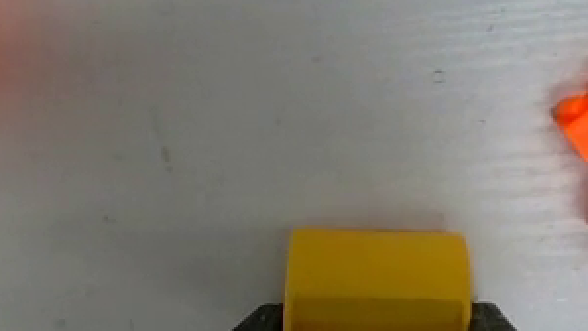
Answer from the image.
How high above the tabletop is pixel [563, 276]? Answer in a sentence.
Its height is 0.000 m.
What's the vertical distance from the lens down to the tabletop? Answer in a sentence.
The camera is at 0.132 m.
